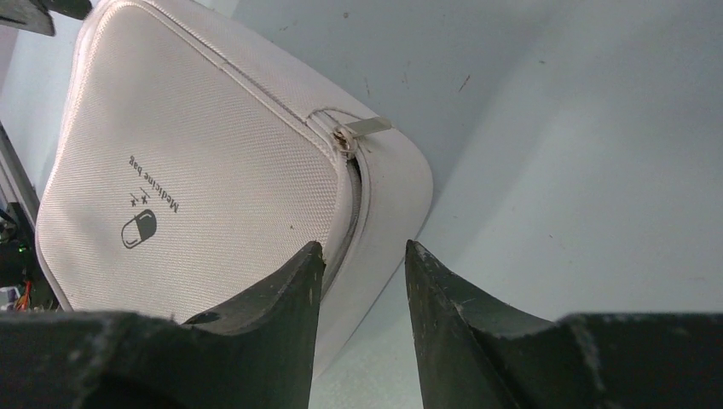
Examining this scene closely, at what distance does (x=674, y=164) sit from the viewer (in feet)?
0.56

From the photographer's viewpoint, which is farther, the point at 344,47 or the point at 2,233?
the point at 2,233

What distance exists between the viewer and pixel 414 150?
0.734ft

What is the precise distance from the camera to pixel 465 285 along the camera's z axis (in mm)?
98

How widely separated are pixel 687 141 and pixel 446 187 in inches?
4.59

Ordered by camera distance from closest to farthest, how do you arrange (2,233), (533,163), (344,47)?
(533,163), (344,47), (2,233)

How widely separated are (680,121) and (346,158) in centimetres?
15.7

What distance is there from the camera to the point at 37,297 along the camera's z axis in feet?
1.67

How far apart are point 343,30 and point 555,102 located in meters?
0.15

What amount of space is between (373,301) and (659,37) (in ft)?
0.69

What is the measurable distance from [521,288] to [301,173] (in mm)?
137

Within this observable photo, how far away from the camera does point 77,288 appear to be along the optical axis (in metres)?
0.26

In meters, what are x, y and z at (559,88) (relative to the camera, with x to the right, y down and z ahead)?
(0.104, -0.063, 0.194)

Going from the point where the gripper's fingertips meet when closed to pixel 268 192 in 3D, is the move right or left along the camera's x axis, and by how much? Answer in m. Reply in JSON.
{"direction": "left", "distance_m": 0.045}

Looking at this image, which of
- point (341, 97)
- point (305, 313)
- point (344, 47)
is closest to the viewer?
point (305, 313)

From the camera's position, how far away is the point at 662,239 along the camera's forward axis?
17.3 centimetres

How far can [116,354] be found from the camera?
3.3 centimetres

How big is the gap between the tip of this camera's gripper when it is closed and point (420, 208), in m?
0.08

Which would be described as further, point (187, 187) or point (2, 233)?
point (2, 233)

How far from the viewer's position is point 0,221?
525mm

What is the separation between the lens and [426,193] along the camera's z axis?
222 mm

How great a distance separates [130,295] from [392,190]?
0.596 ft

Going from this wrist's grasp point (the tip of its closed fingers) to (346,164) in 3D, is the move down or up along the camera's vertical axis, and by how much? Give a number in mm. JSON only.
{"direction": "up", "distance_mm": 34}

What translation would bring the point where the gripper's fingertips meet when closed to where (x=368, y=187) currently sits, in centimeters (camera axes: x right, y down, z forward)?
(0.2, -2.5, 0.7)

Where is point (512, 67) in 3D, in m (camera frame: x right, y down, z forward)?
(0.084, -0.078, 0.206)

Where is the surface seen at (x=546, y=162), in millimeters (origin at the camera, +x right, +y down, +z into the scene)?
(98, -24, 198)
